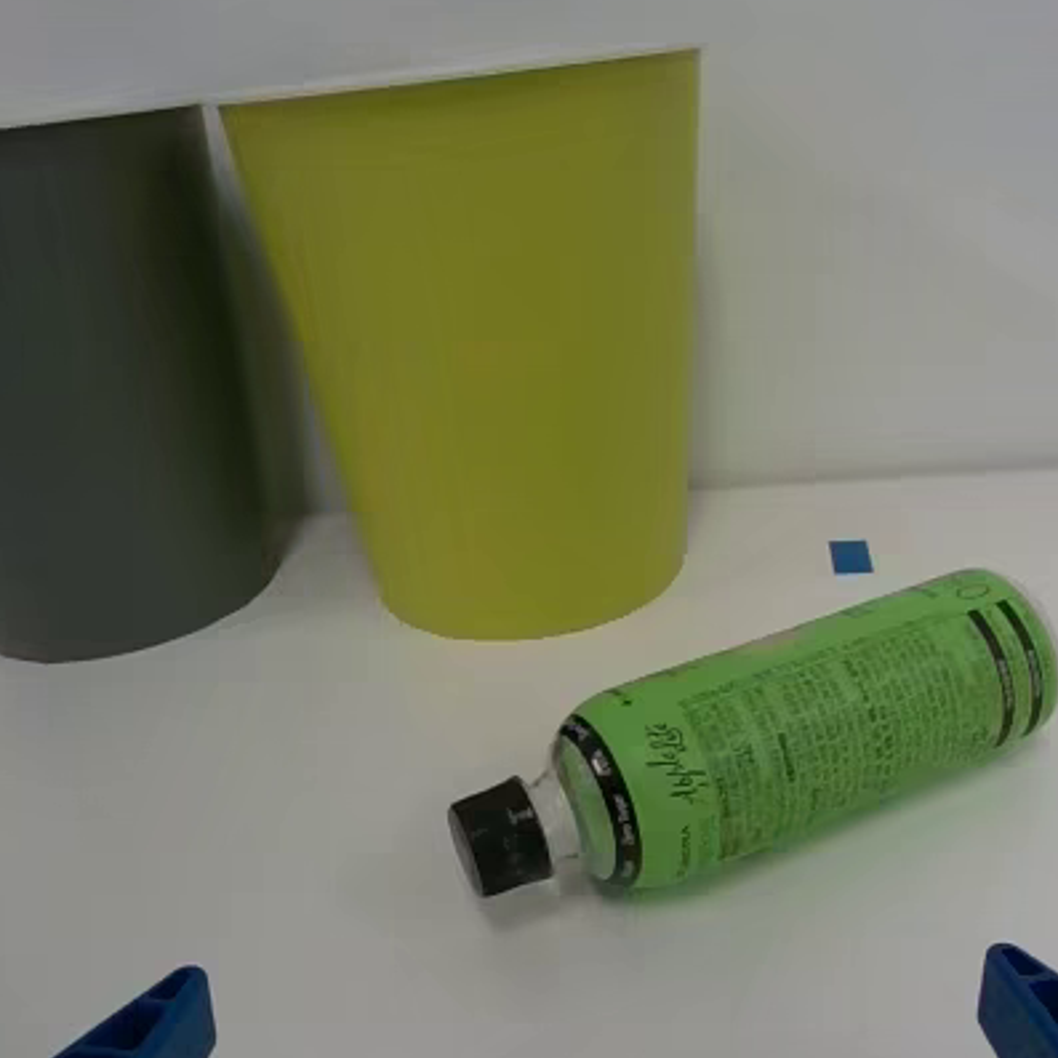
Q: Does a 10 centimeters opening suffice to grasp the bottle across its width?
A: Yep
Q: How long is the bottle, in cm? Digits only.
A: 20.5
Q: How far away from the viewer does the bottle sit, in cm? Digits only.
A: 30.2
